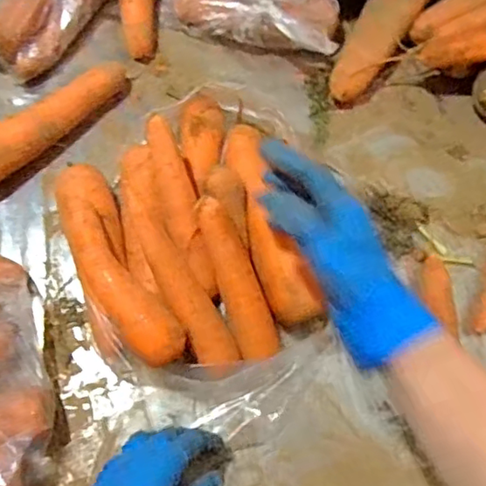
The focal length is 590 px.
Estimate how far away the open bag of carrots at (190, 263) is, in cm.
52.0
